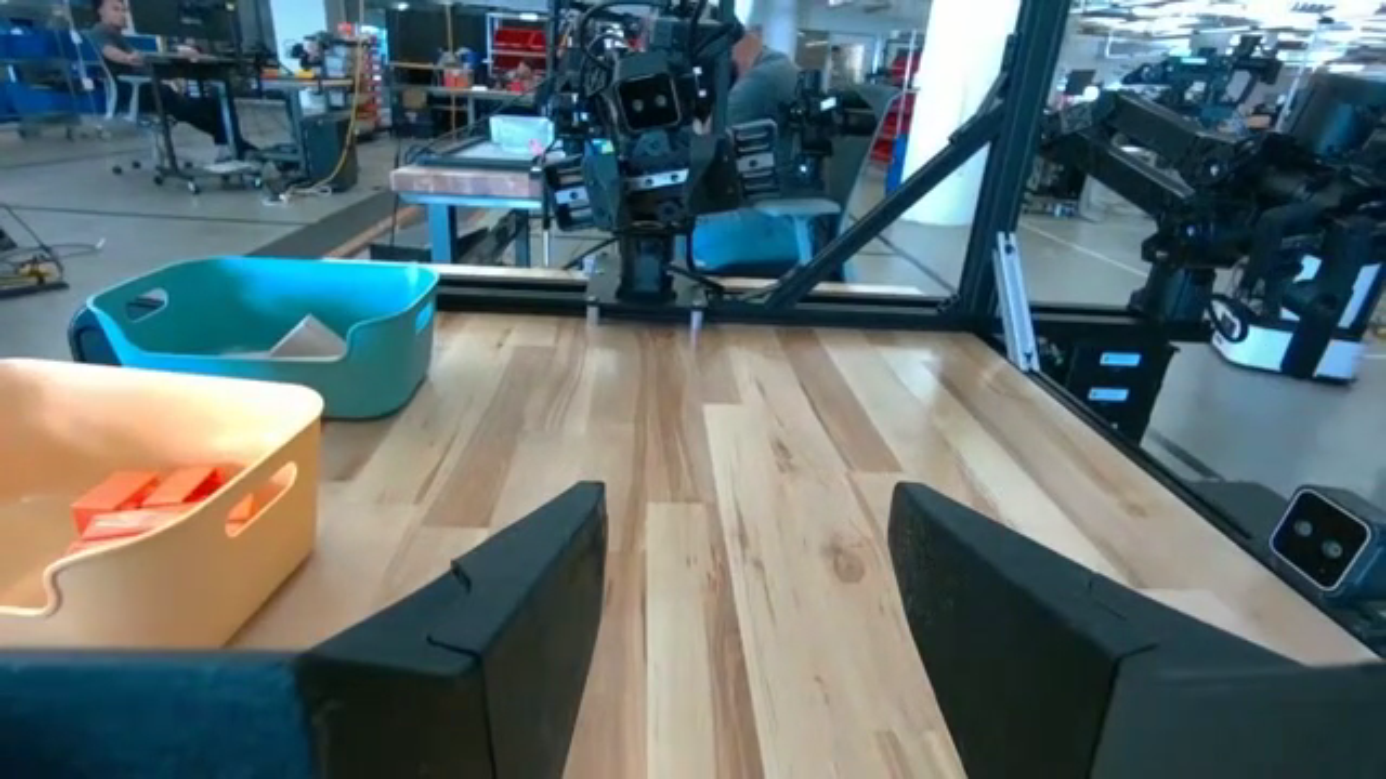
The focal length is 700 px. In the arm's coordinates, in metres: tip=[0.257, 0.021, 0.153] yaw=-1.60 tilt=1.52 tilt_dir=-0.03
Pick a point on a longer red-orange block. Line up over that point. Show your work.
Longer red-orange block: pixel (118, 496)
Spot straight below the gripper: below the image
Offset right in the image ≈ -0.287 m
Offset up in the image ≈ 0.196 m
Image right, in the arm's axes = (cos(yaw), sin(yaw)) = (cos(-1.60), sin(-1.60)) = (-0.029, -1.000)
Image up, in the arm's axes = (-sin(yaw), cos(yaw)) = (1.000, -0.029)
Move = offset right · image right + offset up · image up = -0.287 · (-0.029, -1.000) + 0.196 · (1.000, -0.029) = (0.204, 0.281) m
Goal = tip + move = (0.257, 0.021) + (0.204, 0.281) = (0.461, 0.302) m
Distance to move = √(0.204² + 0.281²) = 0.347 m
Already lined up (within 0.02 m)? 0.347 ≥ 0.02, so no
